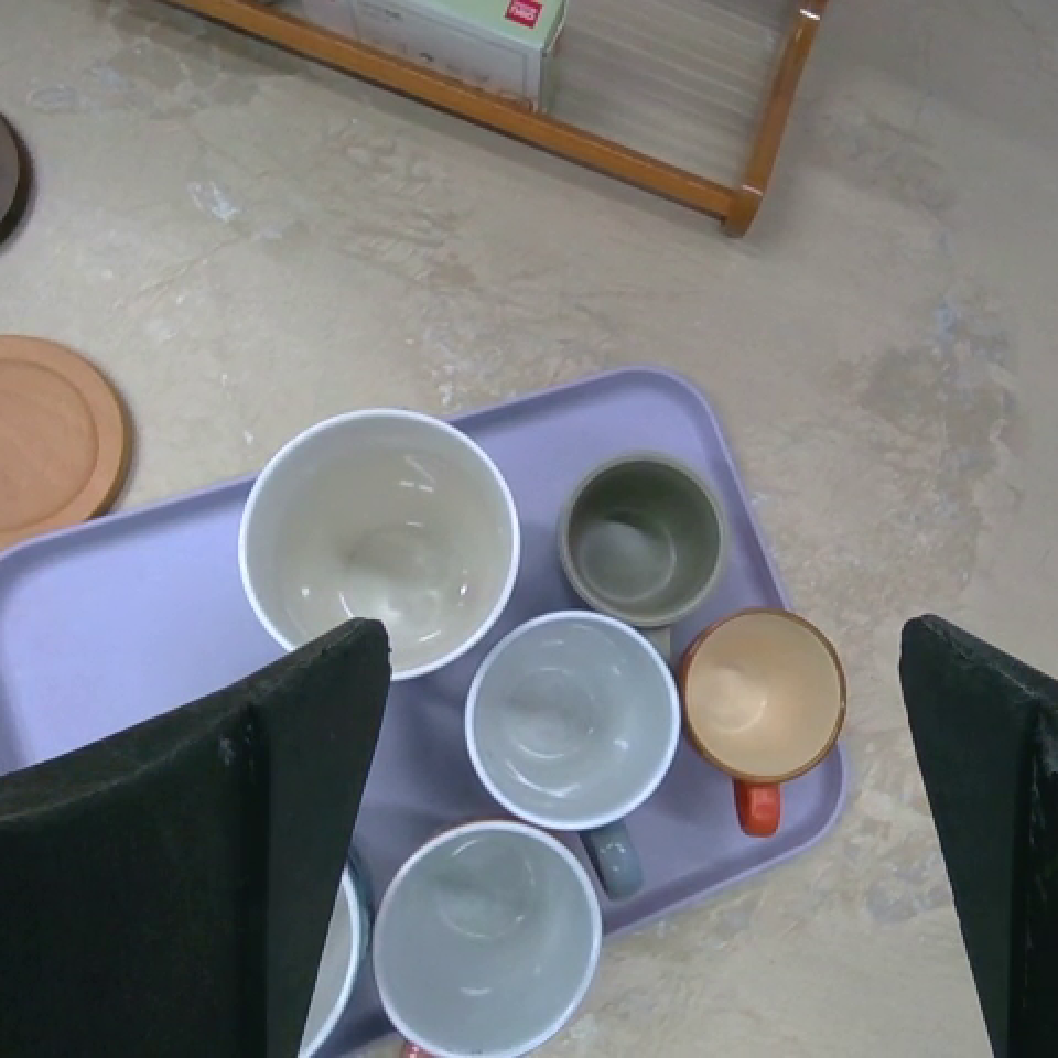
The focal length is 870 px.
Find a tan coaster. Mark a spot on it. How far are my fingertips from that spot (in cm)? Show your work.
Where the fingertips would meet: pixel (642, 632), depth ≈ 15.0 cm
Tan coaster: pixel (29, 430), depth ≈ 33.7 cm
Ahead = object depth - fingertip depth = 33.7 - 15.0 = 18.7 cm
Right of the fingertips ≈ -24.3 cm
Down from the fingertips ≈ -5.9 cm
Distance = √(ahead² + right² + down²) = √(18.7² + (-24.3)² + (-5.9)²) = 31.2 cm
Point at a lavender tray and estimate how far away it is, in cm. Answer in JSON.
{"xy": [113, 618], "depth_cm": 33.3}
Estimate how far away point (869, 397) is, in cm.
42.0
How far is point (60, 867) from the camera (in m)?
0.067
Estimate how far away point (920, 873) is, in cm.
38.2
